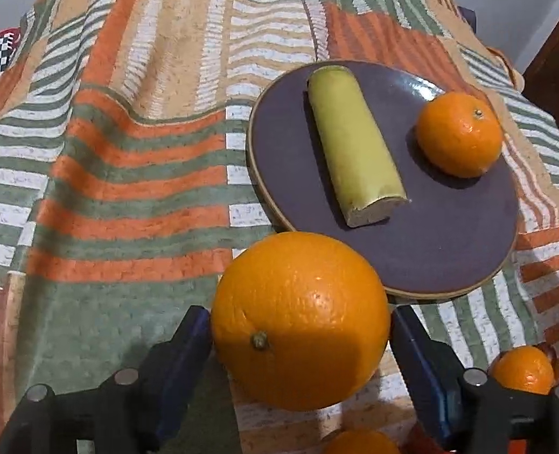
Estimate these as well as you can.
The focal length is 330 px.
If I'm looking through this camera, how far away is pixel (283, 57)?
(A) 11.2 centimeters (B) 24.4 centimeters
B
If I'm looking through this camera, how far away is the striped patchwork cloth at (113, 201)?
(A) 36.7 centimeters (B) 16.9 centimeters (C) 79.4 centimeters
B
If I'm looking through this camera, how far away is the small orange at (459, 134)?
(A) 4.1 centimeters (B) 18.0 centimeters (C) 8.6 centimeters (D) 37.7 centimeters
B
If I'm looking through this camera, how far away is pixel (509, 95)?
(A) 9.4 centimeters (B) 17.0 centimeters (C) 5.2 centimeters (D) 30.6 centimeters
D
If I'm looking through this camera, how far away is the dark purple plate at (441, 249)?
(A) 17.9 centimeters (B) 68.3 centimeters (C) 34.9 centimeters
A
